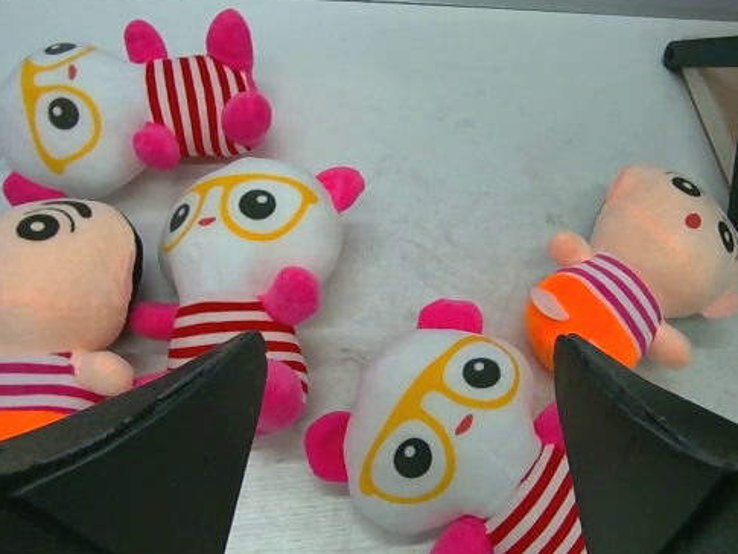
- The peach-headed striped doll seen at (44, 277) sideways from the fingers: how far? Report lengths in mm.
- 205 mm left
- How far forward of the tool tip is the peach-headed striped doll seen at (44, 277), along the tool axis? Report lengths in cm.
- Approximately 11.7 cm
